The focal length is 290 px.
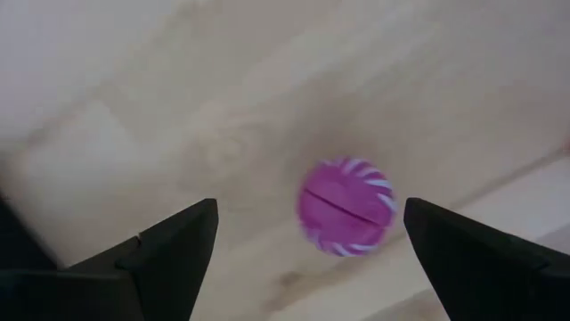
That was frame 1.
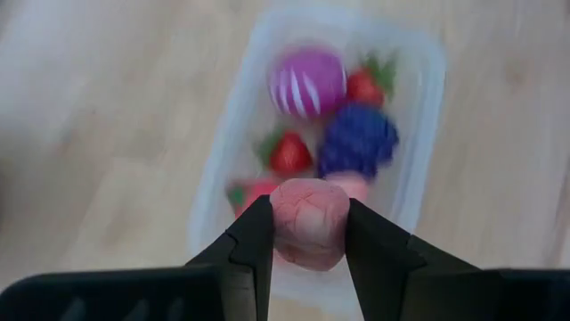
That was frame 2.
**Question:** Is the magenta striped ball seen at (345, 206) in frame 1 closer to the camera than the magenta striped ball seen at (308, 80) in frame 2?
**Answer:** yes

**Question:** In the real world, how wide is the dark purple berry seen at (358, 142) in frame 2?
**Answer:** 1.9 inches

